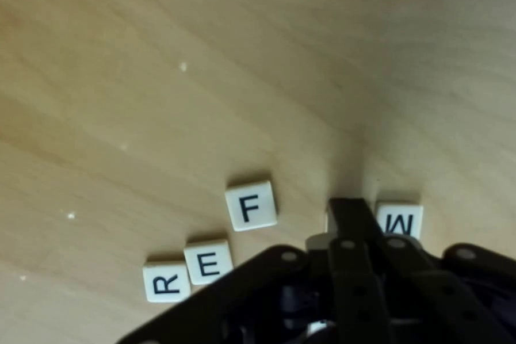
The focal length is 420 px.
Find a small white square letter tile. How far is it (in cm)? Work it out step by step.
Position in the image: (165, 274)
Endpoints: (144, 282), (189, 282)
Apparent span = 189 - 144 = 45 px
Actual span ~ 1.9 cm
Distance from the camera = focal length * actual span / apparent span = 420 * 1.9 / 45 = 17.7 cm
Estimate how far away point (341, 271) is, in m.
0.11
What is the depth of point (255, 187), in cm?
16.8
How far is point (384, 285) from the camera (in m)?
0.12
